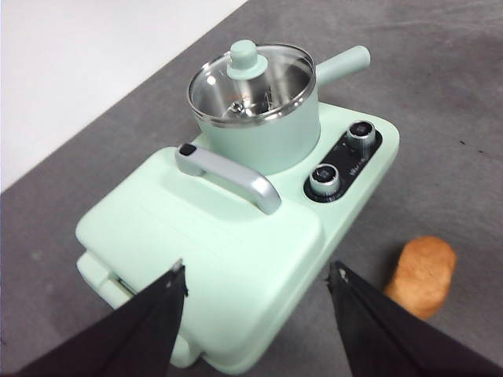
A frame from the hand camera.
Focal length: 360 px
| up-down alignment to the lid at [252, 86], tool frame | 3.7 centimetres up |
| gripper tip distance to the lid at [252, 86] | 34.2 centimetres |
